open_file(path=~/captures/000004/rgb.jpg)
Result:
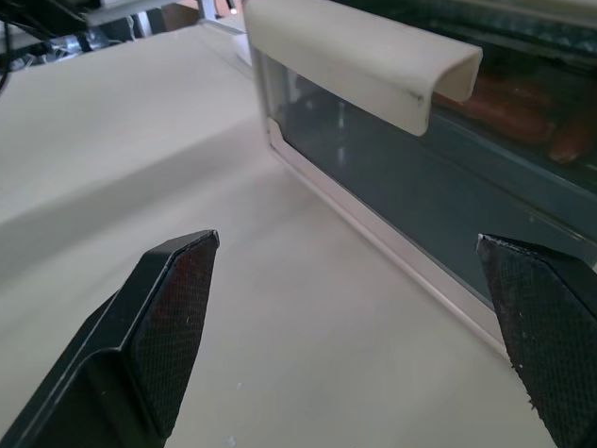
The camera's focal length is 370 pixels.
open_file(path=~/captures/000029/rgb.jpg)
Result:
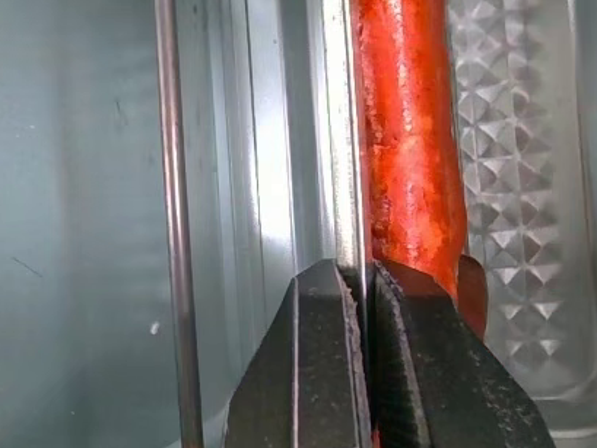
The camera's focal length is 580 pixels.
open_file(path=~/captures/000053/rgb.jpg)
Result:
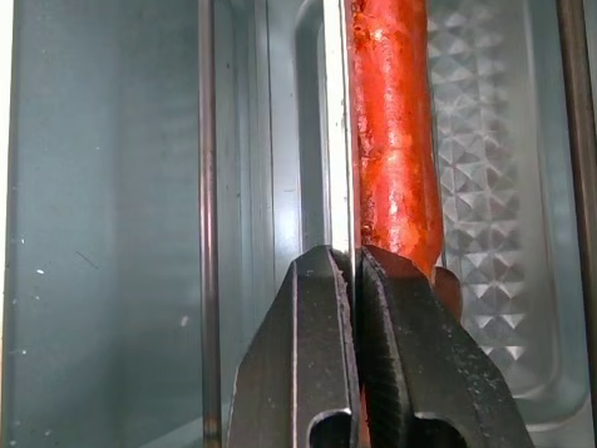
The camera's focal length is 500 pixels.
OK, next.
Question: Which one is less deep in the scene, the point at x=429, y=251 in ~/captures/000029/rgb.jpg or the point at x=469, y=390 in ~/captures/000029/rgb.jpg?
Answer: the point at x=469, y=390 in ~/captures/000029/rgb.jpg

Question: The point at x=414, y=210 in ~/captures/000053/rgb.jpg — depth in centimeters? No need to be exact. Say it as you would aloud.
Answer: ten centimetres

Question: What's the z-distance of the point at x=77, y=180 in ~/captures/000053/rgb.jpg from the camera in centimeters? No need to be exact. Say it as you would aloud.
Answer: eighteen centimetres

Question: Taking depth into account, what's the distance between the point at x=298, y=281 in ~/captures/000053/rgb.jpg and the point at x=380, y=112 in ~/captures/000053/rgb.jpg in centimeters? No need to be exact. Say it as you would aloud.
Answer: four centimetres

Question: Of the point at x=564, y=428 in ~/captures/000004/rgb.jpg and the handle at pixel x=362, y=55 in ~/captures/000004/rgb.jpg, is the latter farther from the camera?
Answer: yes

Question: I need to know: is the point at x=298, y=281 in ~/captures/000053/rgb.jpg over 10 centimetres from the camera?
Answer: no

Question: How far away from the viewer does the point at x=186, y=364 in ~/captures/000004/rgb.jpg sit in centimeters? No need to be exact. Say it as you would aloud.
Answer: eight centimetres

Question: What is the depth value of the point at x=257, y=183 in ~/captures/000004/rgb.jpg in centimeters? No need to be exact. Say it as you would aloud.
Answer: thirty-five centimetres

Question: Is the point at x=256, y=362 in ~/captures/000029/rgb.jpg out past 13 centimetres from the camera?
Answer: no

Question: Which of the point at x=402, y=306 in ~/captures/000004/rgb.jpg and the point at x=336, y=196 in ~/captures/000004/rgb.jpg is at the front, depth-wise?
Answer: the point at x=402, y=306 in ~/captures/000004/rgb.jpg

